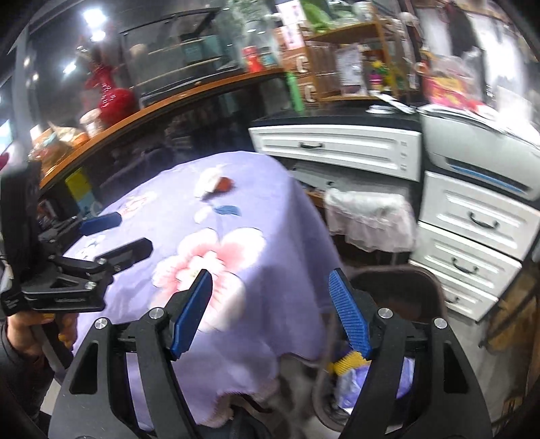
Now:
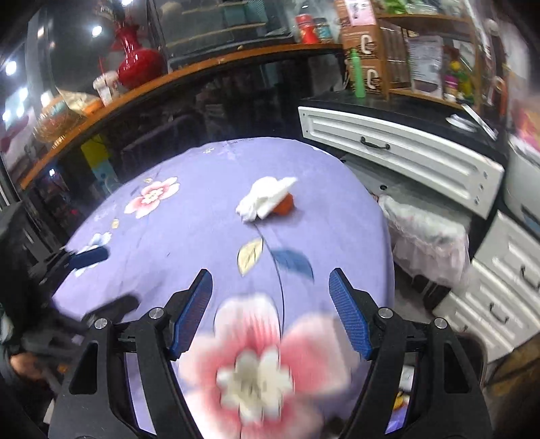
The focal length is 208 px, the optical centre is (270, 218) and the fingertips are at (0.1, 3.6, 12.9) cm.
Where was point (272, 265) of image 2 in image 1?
[215, 215]
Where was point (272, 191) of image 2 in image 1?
[213, 174]
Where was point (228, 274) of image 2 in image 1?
[188, 227]
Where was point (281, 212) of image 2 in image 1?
[223, 190]
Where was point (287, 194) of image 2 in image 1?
[225, 177]
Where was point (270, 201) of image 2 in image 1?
[213, 181]
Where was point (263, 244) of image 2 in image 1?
[209, 207]
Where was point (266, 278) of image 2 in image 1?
[212, 221]
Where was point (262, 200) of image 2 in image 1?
[208, 181]
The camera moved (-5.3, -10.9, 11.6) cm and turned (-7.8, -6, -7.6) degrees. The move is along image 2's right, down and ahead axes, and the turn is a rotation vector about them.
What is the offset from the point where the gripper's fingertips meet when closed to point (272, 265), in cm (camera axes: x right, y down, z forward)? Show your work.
Match in image 1: (215, 215)
Lens distortion: small
Corrected for the turn = (215, 215) rotated by (7.8, 6, 7.6) degrees = (240, 181)
Shift in y = 181 − 265 = -84 px
Pixels from centre = 181 − 218 = -37 px
Depth = (focal length × move down − pixels from centre × move ahead) / shift = (208 × (-10.9) − (-37) × 11.6) / (-84) = (-2267.2 − (-429.2)) / (-84) = -1838 / (-84) = 21.9 cm
Right of the camera = (x − centre x) × depth / focal length = (272 − 270) × 21.9 / 208 = 0.2 cm
Down from the camera = (y − centre y) × depth / focal length = (265 − 218) × 21.9 / 208 = 4.9 cm
Offset = (right, down, depth) − fingertips = (0.2, 4.9, 21.9) − (0.1, 3.6, 12.9) = (0.1, 1.3, 9.0) cm
If I closed now, would that point be between the fingertips? no
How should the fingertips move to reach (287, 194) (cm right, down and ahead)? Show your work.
Match in image 1: (225, 177)
Lens distortion: small
Corrected for the turn = (225, 177) rotated by (7.8, 6, 7.6) degrees = (254, 143)
Shift in y = 143 − 194 = -51 px
Pixels from centre = 143 − 218 = -75 px
Depth = (focal length × move down − pixels from centre × move ahead) / shift = (208 × (-10.9) − (-75) × 11.6) / (-51) = (-2267.2 − (-870)) / (-51) = -1397.2 / (-51) = 27.4 cm
Right of the camera = (x − centre x) × depth / focal length = (287 − 270) × 27.4 / 208 = 2.2 cm
Down from the camera = (y − centre y) × depth / focal length = (194 − 218) × 27.4 / 208 = -3.2 cm
Offset = (right, down, depth) − fingertips = (2.2, -3.2, 27.4) − (0.1, 3.6, 12.9) = (2.1, -6.8, 14.5) cm
If I closed now, would that point be between the fingertips? no
